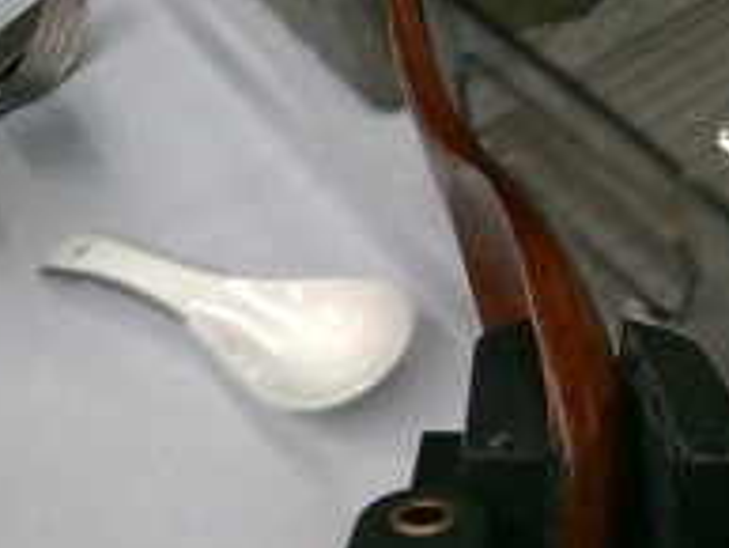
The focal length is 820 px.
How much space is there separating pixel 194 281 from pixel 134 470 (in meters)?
0.054

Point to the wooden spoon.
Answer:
(530,308)

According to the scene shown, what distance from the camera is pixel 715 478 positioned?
0.217ft

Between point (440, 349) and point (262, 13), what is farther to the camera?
point (262, 13)

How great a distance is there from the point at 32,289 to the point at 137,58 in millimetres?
112

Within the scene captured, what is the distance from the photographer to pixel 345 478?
207 millimetres

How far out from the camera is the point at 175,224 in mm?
278

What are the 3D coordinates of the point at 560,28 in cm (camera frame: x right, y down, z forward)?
(6.6, -8.3, 27.4)

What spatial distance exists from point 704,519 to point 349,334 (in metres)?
0.152

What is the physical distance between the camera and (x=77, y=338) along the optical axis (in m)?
0.257

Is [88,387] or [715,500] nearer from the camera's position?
[715,500]

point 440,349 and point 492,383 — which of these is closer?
point 492,383

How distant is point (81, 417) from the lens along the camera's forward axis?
23.8 cm

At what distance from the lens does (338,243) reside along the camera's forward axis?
258 mm

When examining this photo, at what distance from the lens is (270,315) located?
0.754 feet

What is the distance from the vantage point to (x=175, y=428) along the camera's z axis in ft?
0.749

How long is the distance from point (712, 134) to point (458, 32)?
105 millimetres

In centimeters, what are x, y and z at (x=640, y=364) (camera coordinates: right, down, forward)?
(3.1, 1.0, 8.7)
